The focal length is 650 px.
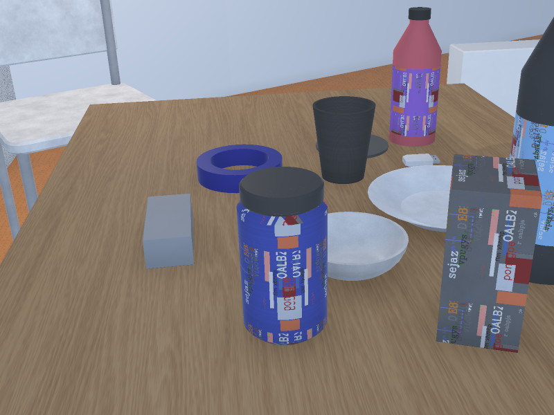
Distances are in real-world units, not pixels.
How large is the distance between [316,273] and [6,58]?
5.281 ft

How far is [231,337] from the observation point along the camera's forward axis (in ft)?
1.755

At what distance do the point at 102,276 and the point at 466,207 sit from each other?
1.158ft

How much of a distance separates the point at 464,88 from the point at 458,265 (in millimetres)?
797

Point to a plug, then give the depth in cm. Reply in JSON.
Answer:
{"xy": [420, 160], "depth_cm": 85.9}

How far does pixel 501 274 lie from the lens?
482 millimetres

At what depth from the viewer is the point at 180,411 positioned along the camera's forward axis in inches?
18.05

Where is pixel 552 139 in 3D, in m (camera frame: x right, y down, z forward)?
(0.228, -0.057, 0.539)

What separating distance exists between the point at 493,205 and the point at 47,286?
0.410m

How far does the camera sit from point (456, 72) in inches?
90.84

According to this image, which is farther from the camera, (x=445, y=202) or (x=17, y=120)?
(x=17, y=120)

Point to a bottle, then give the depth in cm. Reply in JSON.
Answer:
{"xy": [415, 82], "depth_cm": 89.3}

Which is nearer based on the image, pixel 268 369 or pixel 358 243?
pixel 268 369

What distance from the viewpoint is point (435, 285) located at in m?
0.598

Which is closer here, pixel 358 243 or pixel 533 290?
pixel 533 290

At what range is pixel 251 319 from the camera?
0.521 metres

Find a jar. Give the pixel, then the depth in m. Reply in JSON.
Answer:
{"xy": [283, 254], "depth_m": 0.481}

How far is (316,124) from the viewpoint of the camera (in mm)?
803

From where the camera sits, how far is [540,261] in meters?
0.585

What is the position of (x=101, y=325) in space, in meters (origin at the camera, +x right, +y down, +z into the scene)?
(-0.150, 0.101, 0.556)

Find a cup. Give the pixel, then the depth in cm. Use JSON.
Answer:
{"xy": [343, 137], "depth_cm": 78.3}
